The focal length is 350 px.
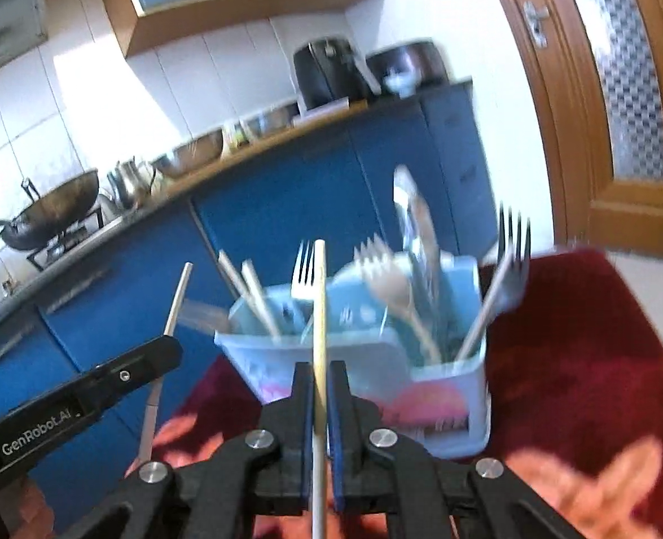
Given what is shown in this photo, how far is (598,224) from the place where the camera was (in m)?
1.143

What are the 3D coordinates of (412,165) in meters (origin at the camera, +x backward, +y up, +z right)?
(-1.086, 0.345, 0.269)

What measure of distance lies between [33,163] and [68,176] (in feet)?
0.478

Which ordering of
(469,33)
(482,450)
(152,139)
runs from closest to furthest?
1. (482,450)
2. (152,139)
3. (469,33)

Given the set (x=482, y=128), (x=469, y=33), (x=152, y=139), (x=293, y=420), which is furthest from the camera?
(x=482, y=128)

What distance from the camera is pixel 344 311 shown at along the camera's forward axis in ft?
0.904

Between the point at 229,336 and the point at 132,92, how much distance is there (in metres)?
1.134

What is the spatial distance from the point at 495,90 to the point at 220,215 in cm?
124.0

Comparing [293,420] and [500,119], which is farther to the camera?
[500,119]

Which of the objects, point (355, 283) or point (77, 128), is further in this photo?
point (77, 128)

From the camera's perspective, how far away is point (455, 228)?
1.301 m

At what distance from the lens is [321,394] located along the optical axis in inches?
4.35

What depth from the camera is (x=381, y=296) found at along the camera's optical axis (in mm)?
242

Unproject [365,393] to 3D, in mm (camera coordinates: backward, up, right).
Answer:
(-221, -83, 24)

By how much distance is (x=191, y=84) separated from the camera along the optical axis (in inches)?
42.02

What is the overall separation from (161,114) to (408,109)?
850mm

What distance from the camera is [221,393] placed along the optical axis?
0.411m

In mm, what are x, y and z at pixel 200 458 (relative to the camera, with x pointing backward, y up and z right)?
(-310, -201, -139)

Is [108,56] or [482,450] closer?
[482,450]

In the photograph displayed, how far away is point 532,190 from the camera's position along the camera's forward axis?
134.0 cm

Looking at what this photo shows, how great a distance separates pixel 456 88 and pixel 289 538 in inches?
58.81

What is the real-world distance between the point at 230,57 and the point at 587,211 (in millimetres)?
1593

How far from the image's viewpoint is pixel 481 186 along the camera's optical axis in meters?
1.408
